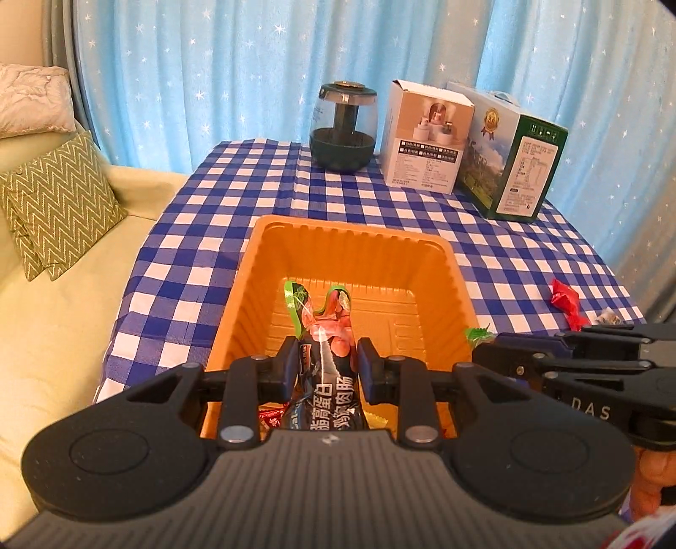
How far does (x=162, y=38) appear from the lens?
702mm

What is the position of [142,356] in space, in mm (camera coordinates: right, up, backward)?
(-179, -85, -255)

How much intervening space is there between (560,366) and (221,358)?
206 mm

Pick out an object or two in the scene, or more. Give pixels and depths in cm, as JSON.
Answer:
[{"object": "checked tabletop", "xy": [237, 203], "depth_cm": 46.0}, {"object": "dark sausage pack", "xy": [325, 359], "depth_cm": 13.7}, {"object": "tray", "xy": [355, 270], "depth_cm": 35.2}]

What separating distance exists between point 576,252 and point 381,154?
43.9 cm

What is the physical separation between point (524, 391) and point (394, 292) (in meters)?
0.290

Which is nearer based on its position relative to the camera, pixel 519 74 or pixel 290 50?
pixel 519 74

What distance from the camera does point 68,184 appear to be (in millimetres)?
718

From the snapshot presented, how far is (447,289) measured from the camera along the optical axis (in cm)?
29.8

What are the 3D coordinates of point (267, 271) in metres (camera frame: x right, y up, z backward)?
(-0.062, -0.004, -0.314)

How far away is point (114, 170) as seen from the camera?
2.993 ft

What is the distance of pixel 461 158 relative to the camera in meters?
0.517

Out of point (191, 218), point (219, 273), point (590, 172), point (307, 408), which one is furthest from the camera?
point (590, 172)

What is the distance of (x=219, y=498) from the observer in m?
0.041

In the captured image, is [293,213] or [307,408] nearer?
[307,408]

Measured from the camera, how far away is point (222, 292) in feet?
1.079

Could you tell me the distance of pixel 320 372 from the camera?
5.22 inches

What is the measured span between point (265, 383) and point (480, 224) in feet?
1.612
